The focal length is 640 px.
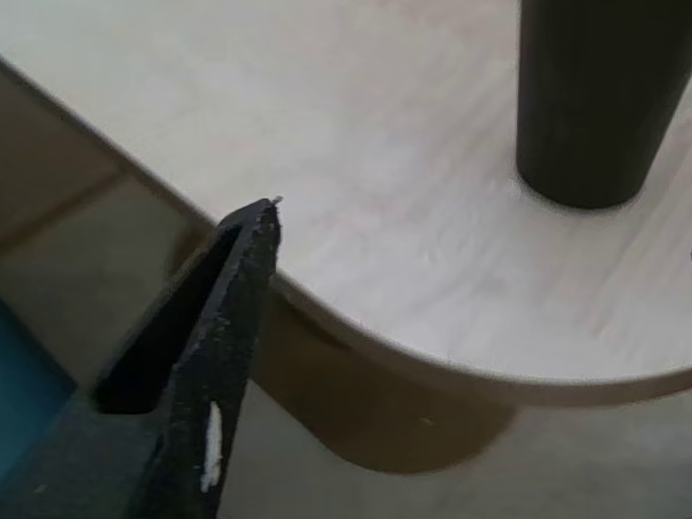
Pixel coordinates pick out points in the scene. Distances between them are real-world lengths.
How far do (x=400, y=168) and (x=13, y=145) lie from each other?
3.995 feet

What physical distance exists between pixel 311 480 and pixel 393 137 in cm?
75.5

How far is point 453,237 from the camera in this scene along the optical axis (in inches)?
11.29

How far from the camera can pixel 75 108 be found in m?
0.389

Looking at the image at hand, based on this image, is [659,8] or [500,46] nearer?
[659,8]

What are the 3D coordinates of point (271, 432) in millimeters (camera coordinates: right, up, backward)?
(-112, -269, -1044)

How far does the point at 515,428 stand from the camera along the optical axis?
1003 mm

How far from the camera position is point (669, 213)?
284 millimetres

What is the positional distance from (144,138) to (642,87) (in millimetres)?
253

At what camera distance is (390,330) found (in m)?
0.255

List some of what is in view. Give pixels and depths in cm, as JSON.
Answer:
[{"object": "cup", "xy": [615, 50], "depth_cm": 21.5}]

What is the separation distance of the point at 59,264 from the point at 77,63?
43.94 inches

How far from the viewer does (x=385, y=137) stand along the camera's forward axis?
13.55 inches

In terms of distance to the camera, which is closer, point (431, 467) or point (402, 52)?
point (402, 52)

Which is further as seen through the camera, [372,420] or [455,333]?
[372,420]

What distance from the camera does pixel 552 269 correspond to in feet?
0.878

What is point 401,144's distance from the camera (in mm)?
339

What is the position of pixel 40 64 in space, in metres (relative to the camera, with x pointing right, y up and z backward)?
(-0.188, 0.122, -0.429)
